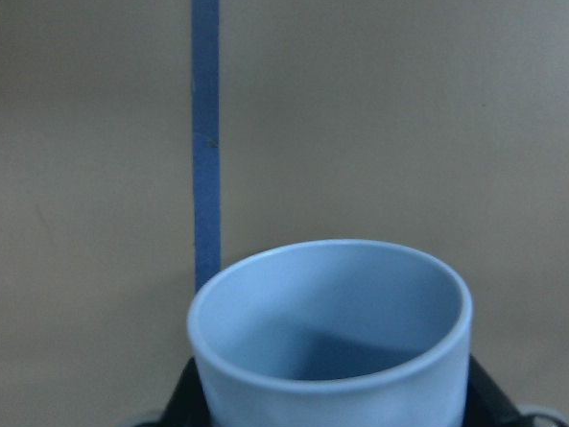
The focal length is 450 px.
How much distance separates the camera from the spot at 423,197? 177 mm
Does the spot at 78,24 fall at a range of less than 210 mm from the camera? Yes or no? Yes
What distance is the spot at 288,153 from the camera at? 172 mm
How far does the camera sit from the spot at 229,201? 173 mm
I'd like the distance from the camera to the spot at 187,354. 181 mm
